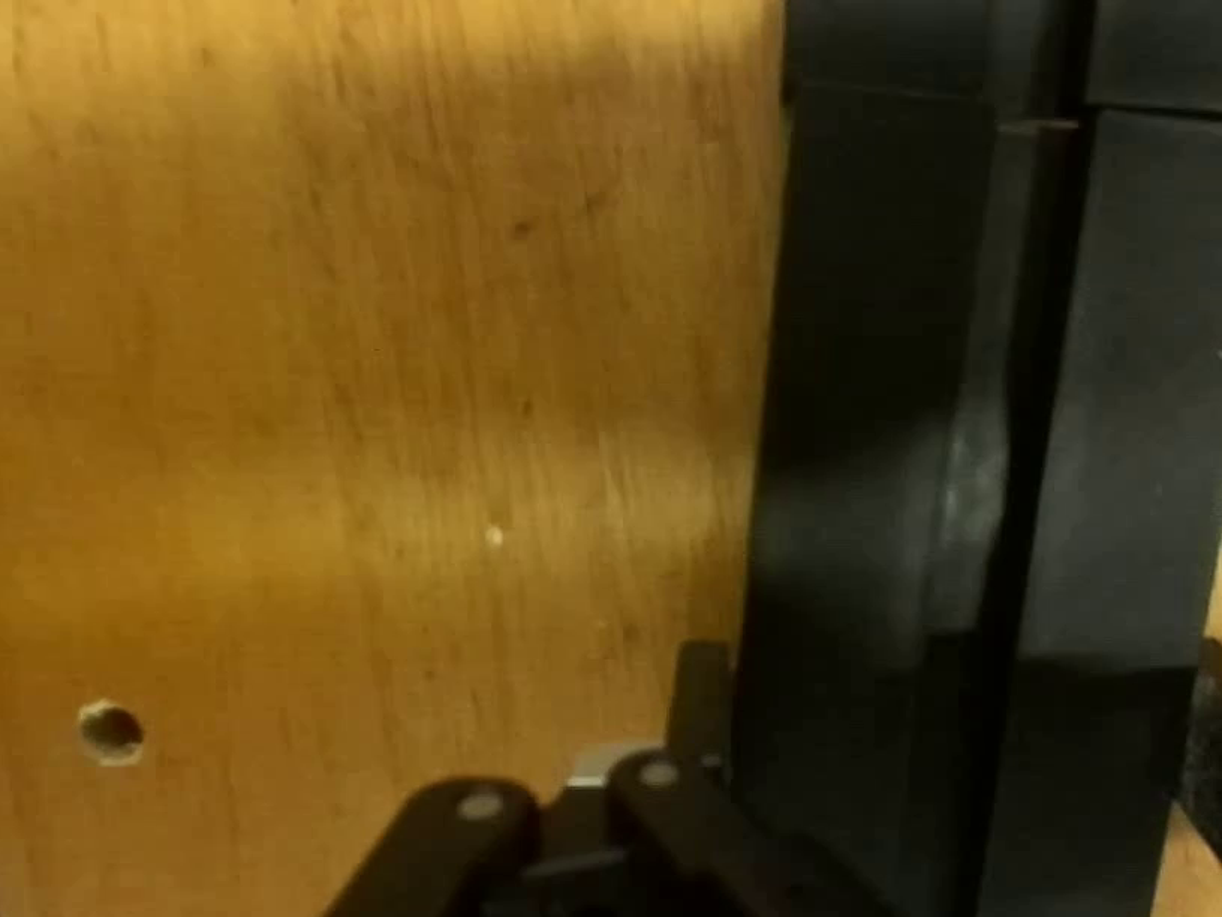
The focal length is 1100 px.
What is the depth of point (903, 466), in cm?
15.2
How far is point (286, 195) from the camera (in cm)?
15.4
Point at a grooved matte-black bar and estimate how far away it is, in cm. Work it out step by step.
Position in the image: (1185, 185)
Endpoints: (1037, 516), (1218, 541)
Size in pixels = √((1218 − 1037)² + (541 − 516)²) = 183 px
True size ≈ 2.6 cm
Distance = focal length × true size / size in pixels = 1100 × 2.6 / 183 = 15.6 cm
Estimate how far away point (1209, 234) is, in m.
0.145
